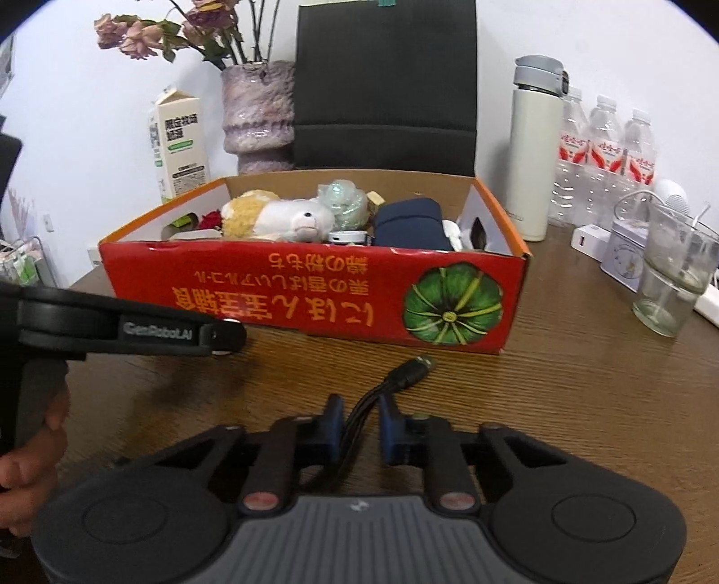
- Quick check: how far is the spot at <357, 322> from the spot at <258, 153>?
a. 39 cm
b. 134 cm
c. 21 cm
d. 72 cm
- a
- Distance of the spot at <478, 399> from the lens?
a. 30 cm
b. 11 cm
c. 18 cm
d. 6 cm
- c
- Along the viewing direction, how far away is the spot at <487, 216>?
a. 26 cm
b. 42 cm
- a
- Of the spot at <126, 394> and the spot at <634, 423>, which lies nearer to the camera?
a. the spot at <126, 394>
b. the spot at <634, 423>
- b
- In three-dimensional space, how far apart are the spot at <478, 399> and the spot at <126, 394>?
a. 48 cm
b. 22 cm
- b
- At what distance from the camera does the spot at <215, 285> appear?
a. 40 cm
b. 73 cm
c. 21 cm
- c
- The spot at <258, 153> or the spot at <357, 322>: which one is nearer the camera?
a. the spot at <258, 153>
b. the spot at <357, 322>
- b
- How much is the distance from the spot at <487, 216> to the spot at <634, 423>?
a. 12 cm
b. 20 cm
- b
